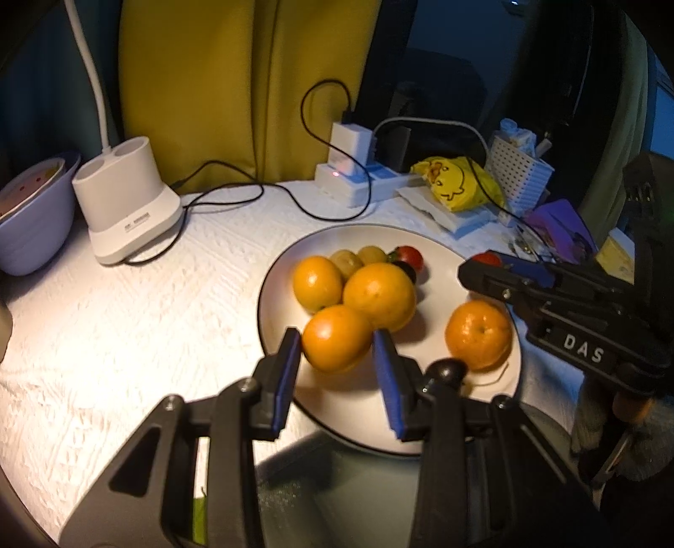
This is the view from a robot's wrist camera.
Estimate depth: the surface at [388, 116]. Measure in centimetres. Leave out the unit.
34.8
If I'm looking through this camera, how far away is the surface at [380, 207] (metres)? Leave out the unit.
0.291
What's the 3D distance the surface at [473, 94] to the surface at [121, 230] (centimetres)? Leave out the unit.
64.9
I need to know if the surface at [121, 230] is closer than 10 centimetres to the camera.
No.
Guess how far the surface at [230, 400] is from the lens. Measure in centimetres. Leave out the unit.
6.7
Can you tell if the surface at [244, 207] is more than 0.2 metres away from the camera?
Yes.
